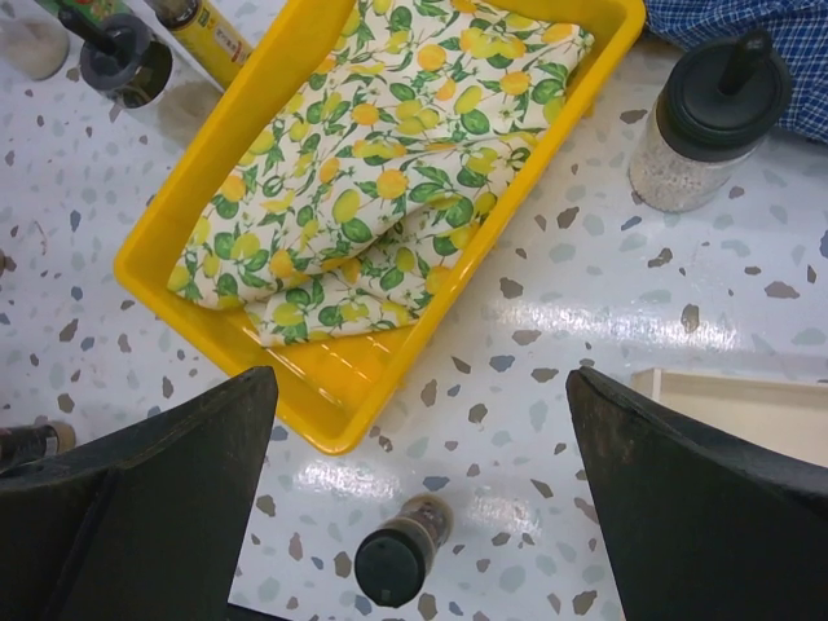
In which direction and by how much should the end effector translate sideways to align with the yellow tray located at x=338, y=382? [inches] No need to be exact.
3 in to the left.
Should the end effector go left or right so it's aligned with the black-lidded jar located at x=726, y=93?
Right.
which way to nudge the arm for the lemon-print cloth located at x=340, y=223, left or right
Left.
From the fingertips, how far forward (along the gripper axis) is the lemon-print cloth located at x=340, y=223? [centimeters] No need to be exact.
20 cm.
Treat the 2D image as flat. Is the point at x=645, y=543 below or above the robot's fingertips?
Below.
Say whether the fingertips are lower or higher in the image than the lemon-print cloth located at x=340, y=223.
Lower.
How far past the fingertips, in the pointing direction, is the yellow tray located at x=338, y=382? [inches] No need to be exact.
5 in.
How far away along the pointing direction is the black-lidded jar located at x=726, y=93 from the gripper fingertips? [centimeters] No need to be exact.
18 cm.
